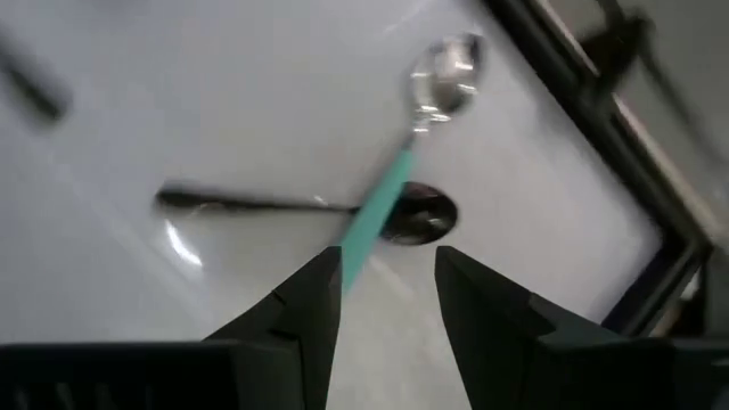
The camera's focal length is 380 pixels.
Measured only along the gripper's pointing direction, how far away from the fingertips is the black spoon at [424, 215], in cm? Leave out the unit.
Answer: 12.0
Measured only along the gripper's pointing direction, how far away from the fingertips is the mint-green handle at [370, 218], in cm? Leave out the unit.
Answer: 11.8
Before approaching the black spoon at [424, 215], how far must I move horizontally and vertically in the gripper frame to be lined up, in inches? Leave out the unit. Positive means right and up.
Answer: (1.1, -1.3)
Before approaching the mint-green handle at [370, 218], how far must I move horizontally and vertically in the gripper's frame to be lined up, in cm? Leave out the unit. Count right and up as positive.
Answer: (-0.7, -3.3)
